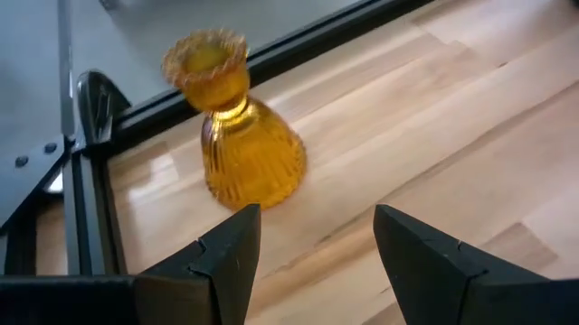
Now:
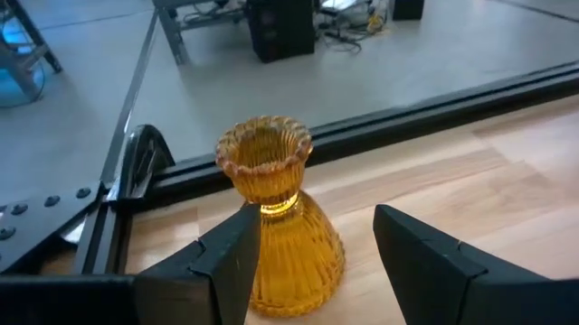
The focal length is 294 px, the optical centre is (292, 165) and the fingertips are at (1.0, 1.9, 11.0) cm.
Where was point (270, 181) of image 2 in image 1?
[217, 88]
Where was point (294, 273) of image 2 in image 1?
[264, 175]
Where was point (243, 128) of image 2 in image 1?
[183, 46]
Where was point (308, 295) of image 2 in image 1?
[278, 188]
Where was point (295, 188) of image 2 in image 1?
[243, 90]
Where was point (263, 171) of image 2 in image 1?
[207, 77]
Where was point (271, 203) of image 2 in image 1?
[227, 111]
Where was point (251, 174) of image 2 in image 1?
[198, 83]
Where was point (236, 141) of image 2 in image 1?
[179, 59]
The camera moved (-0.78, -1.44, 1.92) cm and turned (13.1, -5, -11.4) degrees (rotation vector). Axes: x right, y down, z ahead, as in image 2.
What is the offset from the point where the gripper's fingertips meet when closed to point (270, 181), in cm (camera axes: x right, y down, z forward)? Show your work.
In image 1: (217, 88)
Lens distortion: small
Corrected for the turn = (217, 88) rotated by (-13.1, 5, 11.4) degrees = (255, 147)
Shift in y = 147 − 181 = -34 px
Pixels from centre = 147 − 165 = -18 px
Depth = (focal length × move down − pixels from centre × move ahead) ÷ shift = (294 × (-1.44) − (-18) × 1.92) ÷ (-34) = (-423.36 − (-34.56)) ÷ (-34) = -388.8 ÷ (-34) = 11.4 cm
Right of the camera = (x − centre x) × depth ÷ focal length = (270 − 292) × 11.4 ÷ 294 = -0.9 cm
Down from the camera = (y − centre y) × depth ÷ focal length = (181 − 165) × 11.4 ÷ 294 = 0.6 cm
From the fingertips = (right, down, depth) − fingertips = (-0.9, 0.6, 11.4) − (1.0, 1.9, 11.0) = (-1.9, -1.3, 0.4) cm
Would closing now pinch that exact spot? maybe
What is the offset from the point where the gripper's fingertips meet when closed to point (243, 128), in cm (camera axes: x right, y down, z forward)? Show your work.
In image 1: (183, 46)
Lens distortion: small, but the point shifts too little to triangulate reliably
Depth by eye ≈ 12.4 cm
Right of the camera = (x − centre x) × depth ÷ focal length = (243 − 292) × 12.4 ÷ 294 = -2.1 cm
Down from the camera = (y − centre y) × depth ÷ focal length = (128 − 165) × 12.4 ÷ 294 = -1.6 cm
From the fingertips = (right, down, depth) − fingertips = (-2.1, -1.6, 12.4) − (1.0, 1.9, 11.0) = (-3.1, -3.5, 1.4) cm
Would closing now pinch that exact spot? no
